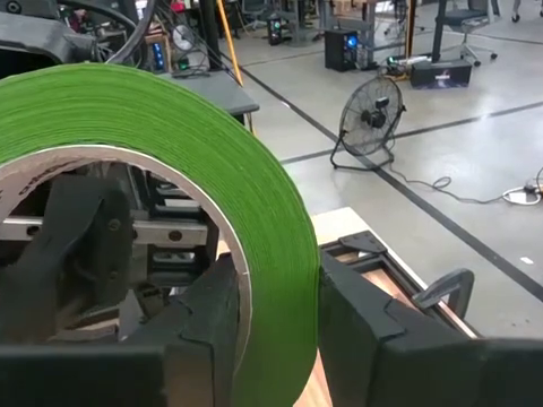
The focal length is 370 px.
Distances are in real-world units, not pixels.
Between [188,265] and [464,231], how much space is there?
2.12 metres

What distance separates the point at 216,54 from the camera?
133.5 cm

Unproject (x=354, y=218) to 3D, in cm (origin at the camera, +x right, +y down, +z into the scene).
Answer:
(16.2, 3.0, 74.3)

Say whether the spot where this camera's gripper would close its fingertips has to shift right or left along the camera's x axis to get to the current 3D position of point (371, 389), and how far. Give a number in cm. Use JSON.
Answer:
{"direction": "right", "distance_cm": 1.7}

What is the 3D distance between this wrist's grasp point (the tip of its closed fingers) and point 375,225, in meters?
2.11

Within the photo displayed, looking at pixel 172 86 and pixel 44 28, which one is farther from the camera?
pixel 44 28

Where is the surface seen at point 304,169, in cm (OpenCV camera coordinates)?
(24.3, -25.9, 279.5)

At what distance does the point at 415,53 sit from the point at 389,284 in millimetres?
4727

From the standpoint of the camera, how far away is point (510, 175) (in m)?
2.44

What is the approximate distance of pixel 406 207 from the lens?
2.26 meters

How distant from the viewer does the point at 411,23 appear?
432.4cm

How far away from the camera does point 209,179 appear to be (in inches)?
3.60

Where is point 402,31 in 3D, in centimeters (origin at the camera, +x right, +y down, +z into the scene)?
(167.5, -223.0, 489.0)

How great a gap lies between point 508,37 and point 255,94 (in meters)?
3.72

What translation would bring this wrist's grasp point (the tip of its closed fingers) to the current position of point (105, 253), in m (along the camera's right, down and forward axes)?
(-0.070, 0.002, 0.038)

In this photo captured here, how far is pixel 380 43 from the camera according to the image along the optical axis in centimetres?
500.2

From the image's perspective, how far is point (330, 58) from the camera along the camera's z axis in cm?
505.0

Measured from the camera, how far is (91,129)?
0.09 m

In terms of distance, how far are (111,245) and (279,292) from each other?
0.289 feet

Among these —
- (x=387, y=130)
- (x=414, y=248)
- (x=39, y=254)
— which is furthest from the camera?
(x=387, y=130)

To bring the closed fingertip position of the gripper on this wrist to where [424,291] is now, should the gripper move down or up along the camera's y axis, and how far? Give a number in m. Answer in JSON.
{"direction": "down", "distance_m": 0.106}

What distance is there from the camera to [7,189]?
0.304 feet

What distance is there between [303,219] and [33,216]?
0.12 metres

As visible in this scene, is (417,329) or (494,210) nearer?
(417,329)

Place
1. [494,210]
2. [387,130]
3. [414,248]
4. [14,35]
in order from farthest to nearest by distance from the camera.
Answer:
1. [387,130]
2. [494,210]
3. [414,248]
4. [14,35]

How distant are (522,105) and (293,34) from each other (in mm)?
4170

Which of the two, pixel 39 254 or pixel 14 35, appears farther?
pixel 14 35
